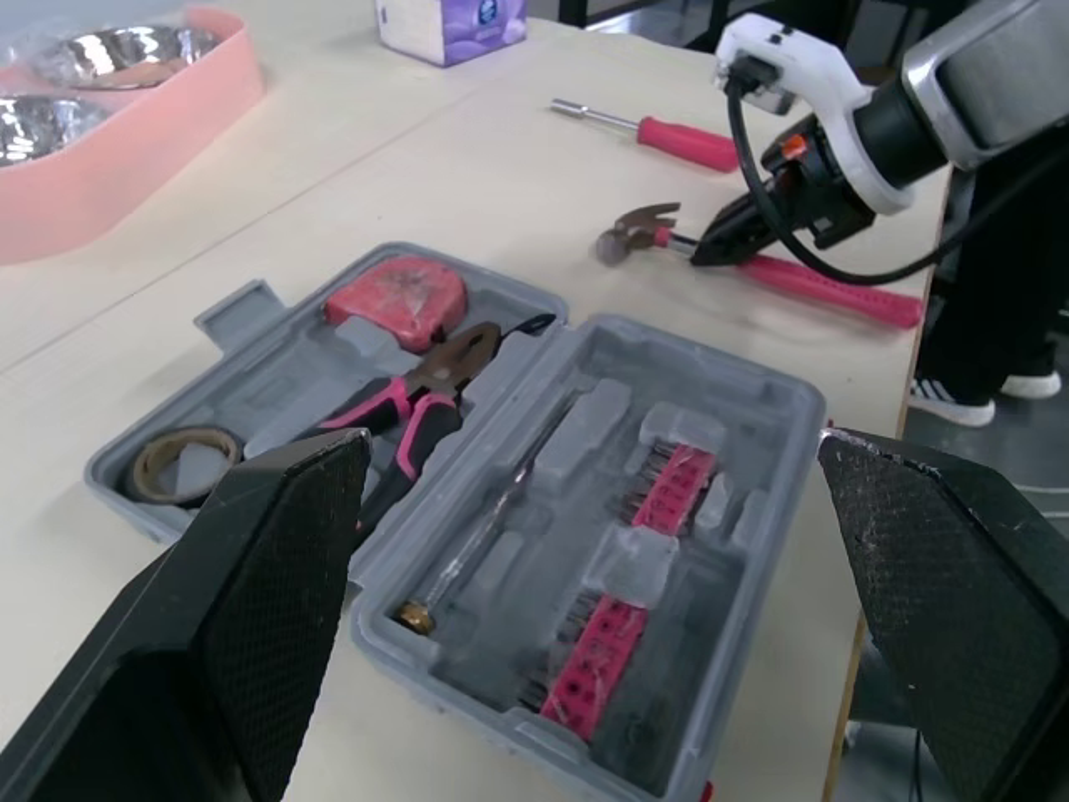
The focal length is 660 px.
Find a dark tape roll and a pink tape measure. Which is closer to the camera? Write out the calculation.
Dark tape roll: pixel (182, 461), depth: about 26.5 cm
Pink tape measure: pixel (396, 296), depth: about 33.0 cm
Compare the depths: 26.5 < 33.0
Answer: dark tape roll
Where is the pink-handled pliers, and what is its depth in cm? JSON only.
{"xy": [410, 401], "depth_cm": 29.0}
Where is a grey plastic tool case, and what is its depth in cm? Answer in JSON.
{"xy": [749, 421], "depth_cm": 29.2}
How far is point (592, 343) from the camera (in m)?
0.319
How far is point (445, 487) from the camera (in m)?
0.251
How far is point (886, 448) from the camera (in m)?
0.086
